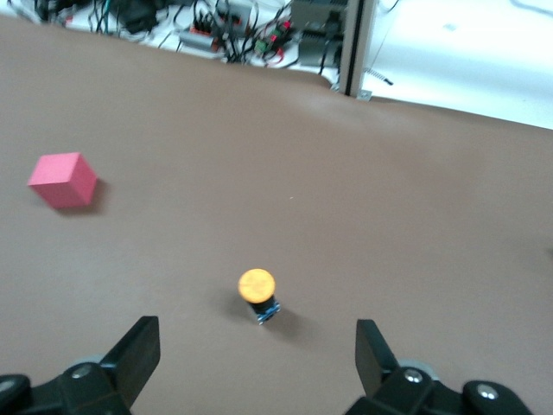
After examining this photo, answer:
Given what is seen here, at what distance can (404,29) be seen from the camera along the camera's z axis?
2.609 feet

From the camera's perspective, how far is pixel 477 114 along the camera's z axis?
1.980ft

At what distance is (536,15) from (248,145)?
78.7 centimetres

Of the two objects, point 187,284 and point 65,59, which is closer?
point 187,284

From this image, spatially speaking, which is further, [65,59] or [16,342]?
[65,59]

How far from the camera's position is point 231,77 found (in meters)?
0.698

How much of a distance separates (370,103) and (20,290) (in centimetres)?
63.1

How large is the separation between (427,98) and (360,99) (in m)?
0.131

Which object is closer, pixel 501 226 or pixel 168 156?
pixel 501 226

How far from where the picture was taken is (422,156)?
21.60 inches

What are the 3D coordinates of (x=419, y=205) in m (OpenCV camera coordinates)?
(0.208, -0.009, 0.494)

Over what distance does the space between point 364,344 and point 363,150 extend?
1.527ft

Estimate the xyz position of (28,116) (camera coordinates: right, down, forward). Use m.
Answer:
(-0.494, -0.187, 0.655)

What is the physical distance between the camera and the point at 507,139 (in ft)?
1.845

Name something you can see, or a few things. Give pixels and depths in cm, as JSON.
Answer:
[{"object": "button", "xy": [257, 290], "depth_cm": 34.2}]

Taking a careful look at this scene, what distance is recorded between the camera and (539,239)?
0.454m

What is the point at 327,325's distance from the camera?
40.1 cm

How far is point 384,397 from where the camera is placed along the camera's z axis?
0.091 m
